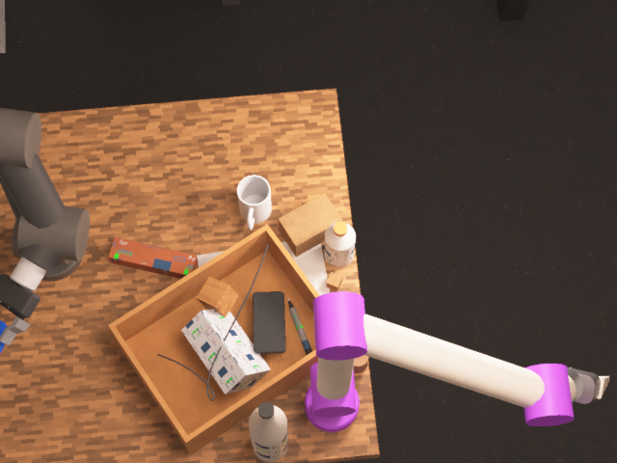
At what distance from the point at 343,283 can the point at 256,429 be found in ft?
1.53

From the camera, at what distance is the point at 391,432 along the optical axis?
3485 millimetres

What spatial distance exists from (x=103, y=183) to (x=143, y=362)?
0.44 metres

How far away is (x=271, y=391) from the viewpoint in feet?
8.33

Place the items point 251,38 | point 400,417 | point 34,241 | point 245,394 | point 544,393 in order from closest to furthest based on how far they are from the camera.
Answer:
point 544,393 → point 34,241 → point 245,394 → point 400,417 → point 251,38

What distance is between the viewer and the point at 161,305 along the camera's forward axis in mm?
2611

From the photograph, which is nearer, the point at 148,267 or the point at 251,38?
the point at 148,267

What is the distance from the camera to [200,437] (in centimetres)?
248.9

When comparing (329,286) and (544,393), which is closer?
(544,393)

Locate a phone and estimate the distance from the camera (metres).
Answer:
(269, 322), 2.620 metres

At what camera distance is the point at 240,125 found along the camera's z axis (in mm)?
2858

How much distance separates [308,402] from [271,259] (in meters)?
0.34

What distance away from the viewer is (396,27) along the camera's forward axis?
13.085 ft

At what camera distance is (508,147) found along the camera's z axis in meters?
3.83

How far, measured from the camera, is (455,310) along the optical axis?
3.62m

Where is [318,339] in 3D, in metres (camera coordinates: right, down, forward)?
(0.017, 0.181, 2.064)

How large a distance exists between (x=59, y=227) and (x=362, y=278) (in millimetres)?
1482

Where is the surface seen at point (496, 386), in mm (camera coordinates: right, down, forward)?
(331, 273, 2162)
